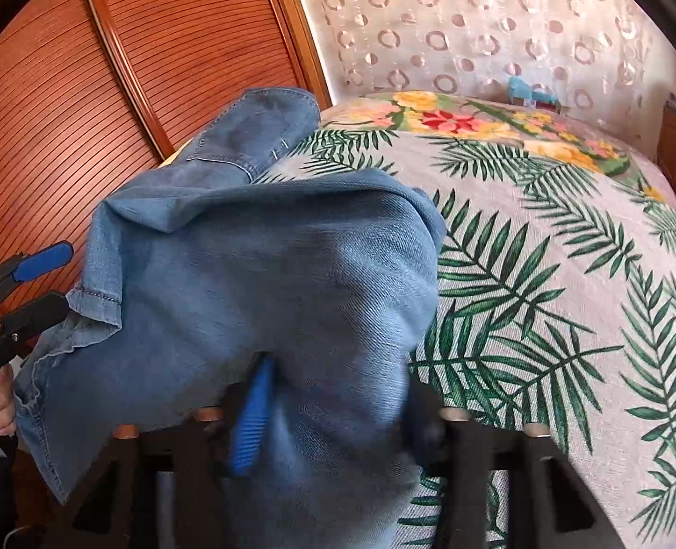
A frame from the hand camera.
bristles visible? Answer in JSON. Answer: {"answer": false}
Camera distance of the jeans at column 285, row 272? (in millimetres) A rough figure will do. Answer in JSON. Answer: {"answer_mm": 125}
